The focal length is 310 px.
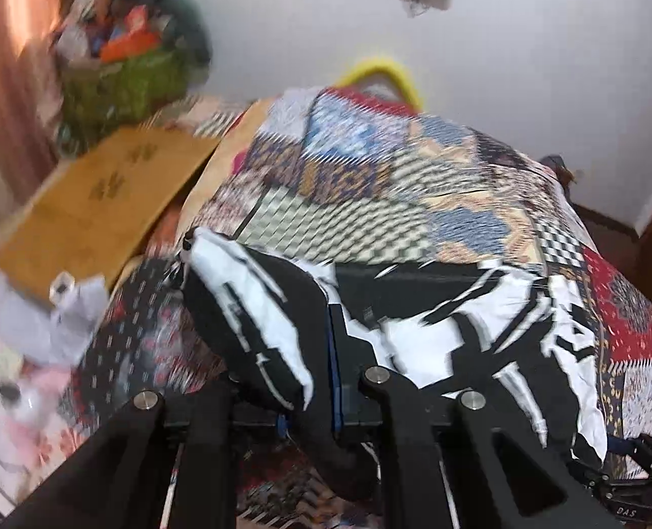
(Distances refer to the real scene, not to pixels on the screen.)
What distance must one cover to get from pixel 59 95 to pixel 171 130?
3.450 ft

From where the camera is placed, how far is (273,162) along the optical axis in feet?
1.755

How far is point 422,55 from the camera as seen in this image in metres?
1.122

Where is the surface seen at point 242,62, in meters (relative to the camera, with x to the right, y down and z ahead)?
(-0.406, -0.996, 1.262)

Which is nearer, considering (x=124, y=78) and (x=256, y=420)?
(x=256, y=420)

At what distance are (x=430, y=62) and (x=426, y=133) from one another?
0.820 meters

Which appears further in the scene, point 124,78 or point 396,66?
point 396,66

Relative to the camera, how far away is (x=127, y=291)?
11.33 inches

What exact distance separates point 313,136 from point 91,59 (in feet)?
3.970

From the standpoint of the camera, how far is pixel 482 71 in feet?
3.640

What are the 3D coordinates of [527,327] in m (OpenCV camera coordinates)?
(0.217, 0.072, 0.279)

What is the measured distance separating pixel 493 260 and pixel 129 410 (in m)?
0.375

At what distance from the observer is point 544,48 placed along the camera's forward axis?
3.018 ft

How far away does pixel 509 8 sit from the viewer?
0.836m

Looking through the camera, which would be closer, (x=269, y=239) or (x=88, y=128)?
(x=269, y=239)

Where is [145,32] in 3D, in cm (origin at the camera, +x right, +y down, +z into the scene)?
(-78.2, -99.8, 89.6)

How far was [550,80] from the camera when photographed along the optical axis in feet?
3.375

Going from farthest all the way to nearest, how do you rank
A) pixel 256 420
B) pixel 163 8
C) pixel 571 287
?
pixel 163 8, pixel 571 287, pixel 256 420

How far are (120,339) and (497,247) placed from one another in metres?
0.471

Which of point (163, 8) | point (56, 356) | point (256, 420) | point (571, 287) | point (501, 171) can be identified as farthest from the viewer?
point (163, 8)

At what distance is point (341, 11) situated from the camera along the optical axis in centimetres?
102.6

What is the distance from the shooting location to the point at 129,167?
55.1cm

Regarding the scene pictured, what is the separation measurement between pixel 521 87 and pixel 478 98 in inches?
9.94
